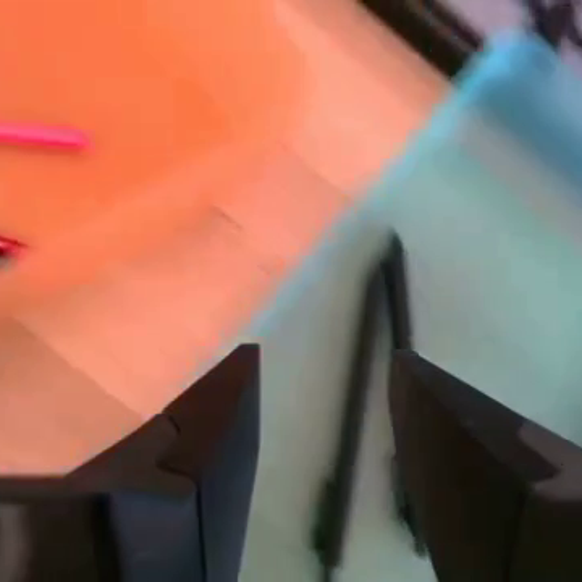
Question: What is the separation between the fingertips and the orange bin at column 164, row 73? A rough figure will do.
Answer: 198 millimetres

